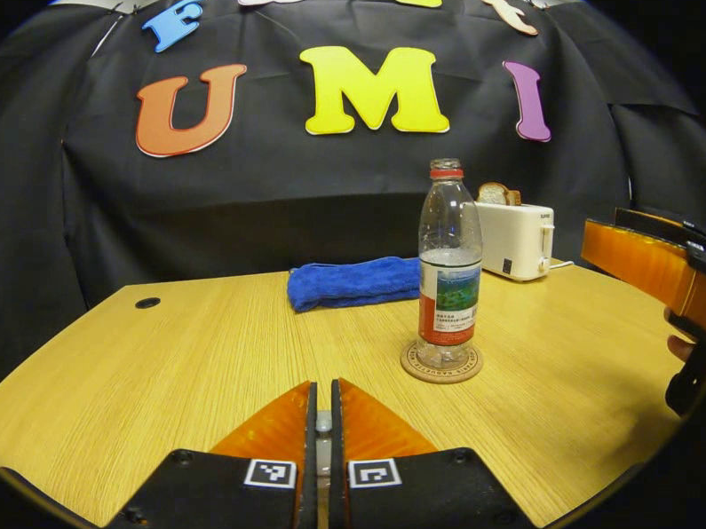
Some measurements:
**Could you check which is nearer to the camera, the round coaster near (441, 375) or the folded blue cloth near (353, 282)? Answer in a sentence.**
The round coaster sits closer.

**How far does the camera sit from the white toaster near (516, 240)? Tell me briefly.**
About 45.1 cm.

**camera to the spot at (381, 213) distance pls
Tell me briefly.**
61.3 cm from the camera.

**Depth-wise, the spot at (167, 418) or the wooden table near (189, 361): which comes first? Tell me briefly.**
The spot at (167, 418), by the look of it.

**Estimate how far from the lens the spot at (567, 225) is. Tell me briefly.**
Depth: 63.5 cm.

